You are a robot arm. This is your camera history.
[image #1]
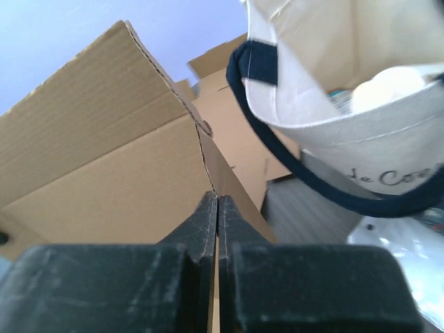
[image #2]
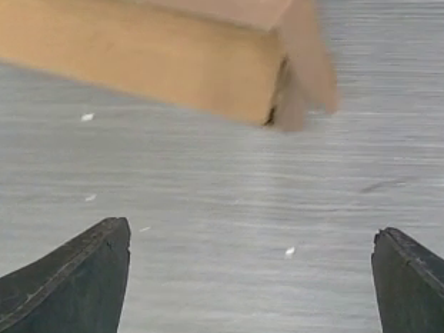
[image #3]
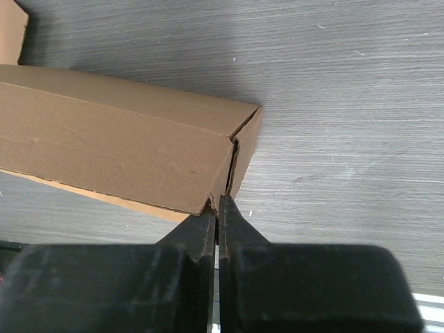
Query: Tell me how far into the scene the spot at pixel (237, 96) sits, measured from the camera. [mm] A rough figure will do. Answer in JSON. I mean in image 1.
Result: {"value_mm": 235}
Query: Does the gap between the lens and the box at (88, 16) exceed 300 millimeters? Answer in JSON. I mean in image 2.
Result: {"value": false}
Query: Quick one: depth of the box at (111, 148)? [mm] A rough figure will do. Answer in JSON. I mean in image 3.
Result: {"value_mm": 141}
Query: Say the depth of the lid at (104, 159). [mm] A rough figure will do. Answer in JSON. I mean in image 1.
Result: {"value_mm": 182}
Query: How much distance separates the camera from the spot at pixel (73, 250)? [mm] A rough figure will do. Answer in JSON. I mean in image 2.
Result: {"value_mm": 123}
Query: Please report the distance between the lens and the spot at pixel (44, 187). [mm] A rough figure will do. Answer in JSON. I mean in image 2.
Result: {"value_mm": 443}
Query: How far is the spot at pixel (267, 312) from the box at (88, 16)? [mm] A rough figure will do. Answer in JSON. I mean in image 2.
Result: {"value_mm": 264}
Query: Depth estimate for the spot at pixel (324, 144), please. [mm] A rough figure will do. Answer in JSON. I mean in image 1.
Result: {"value_mm": 168}
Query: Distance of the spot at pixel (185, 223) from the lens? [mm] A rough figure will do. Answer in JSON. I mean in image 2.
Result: {"value_mm": 425}
